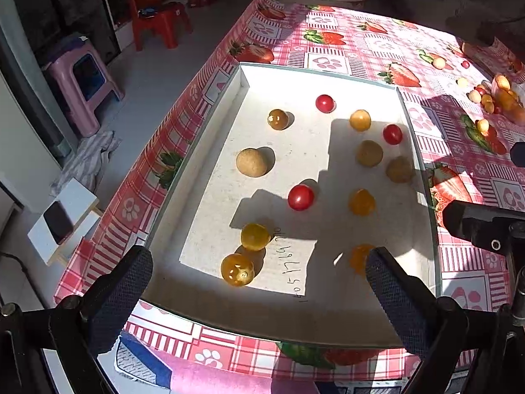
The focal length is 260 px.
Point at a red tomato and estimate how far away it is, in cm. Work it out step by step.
Position in the image: (300, 198)
Edges: (288, 203), (312, 191)
Apparent size = sqrt((312 - 288)^2 + (203 - 191)^2) = 27 px
True size: about 2.1 cm
Distance = focal length * true size / apparent size = 260 * 2.1 / 27 = 20.2 cm
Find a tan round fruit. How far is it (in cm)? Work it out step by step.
Position in the image: (251, 164)
Edges: (235, 162), (266, 162)
Apparent size = 266 - 235 = 31 px
True size: about 2.6 cm
Distance = focal length * true size / apparent size = 260 * 2.6 / 31 = 21.8 cm
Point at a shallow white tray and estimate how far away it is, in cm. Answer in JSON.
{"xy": [305, 294], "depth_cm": 16.5}
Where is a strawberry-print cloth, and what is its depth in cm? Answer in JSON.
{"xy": [342, 41], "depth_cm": 44.5}
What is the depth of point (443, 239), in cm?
18.6
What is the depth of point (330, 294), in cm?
16.4
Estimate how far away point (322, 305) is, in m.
0.16
